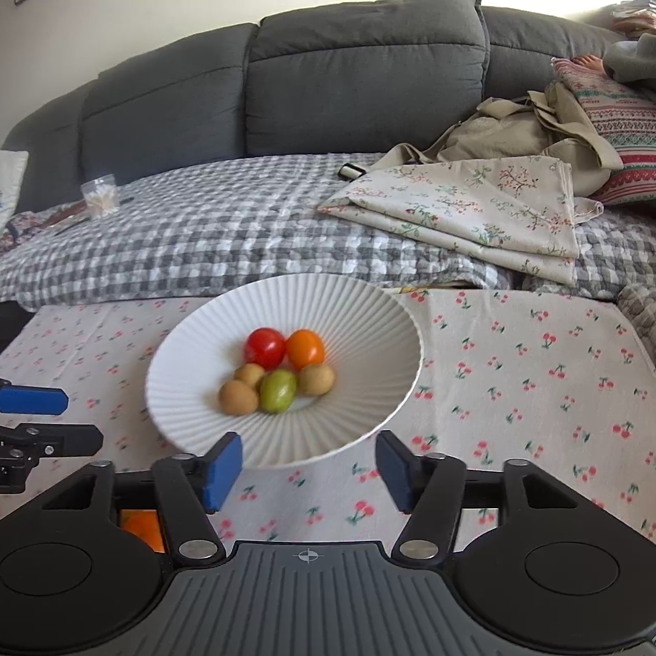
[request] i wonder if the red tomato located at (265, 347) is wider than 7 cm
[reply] nope
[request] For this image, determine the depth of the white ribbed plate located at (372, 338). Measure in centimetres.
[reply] 29.8 cm
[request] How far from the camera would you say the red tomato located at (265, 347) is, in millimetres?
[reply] 298 mm
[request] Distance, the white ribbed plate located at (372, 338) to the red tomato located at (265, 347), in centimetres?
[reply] 8.5 cm
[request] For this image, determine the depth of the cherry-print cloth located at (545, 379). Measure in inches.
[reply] 10.0 in
